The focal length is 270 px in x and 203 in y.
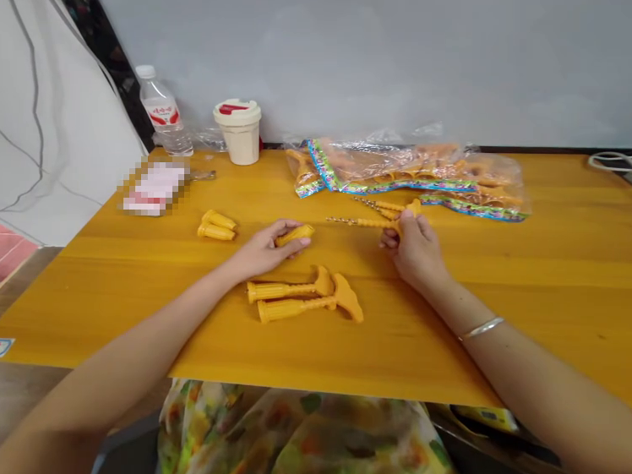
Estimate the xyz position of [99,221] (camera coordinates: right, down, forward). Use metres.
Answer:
(-0.369, -0.033, 0.401)

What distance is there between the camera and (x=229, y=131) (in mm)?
468

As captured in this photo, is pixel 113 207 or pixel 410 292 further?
pixel 113 207

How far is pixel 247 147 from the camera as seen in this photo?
51.4cm

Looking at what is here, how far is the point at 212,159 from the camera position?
56.7cm

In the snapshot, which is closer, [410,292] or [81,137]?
[410,292]

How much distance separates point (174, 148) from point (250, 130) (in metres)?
0.193

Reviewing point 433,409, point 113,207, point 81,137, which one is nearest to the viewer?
point 113,207

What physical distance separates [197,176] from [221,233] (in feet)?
0.754

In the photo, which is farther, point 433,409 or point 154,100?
point 433,409

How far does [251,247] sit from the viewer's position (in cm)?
32.1

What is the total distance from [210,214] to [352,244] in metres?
0.240

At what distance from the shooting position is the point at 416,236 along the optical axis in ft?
1.144

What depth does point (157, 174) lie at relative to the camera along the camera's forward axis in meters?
0.476

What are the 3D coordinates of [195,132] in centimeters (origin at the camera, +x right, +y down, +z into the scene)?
(-27.6, -31.9, 56.0)

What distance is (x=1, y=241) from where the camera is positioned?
4.333ft

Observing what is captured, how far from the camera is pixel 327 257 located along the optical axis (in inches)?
16.40

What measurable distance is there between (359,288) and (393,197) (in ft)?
0.793

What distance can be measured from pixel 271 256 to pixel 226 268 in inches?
2.27

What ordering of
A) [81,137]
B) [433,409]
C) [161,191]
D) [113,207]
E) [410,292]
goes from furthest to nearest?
[433,409]
[81,137]
[161,191]
[113,207]
[410,292]

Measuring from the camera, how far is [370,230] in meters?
0.469

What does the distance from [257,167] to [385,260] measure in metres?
0.372

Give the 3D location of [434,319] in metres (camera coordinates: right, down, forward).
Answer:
(0.140, 0.132, 0.362)
